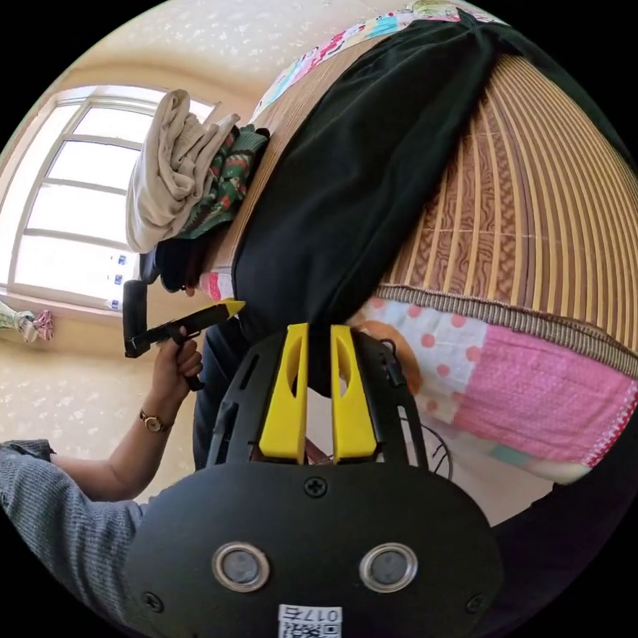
In terms of distance to the camera, which is greater: point x=341, y=447 or point x=215, y=203? Point x=215, y=203.
What is the depth value of point x=234, y=208? Measure in mm. A rough figure will do. ~376 mm.
Distance from camera: which is greater, point x=318, y=478 or point x=180, y=358? Point x=180, y=358.
Is point x=151, y=237 nearer to the camera than point x=190, y=223, or the other way round? Point x=151, y=237.
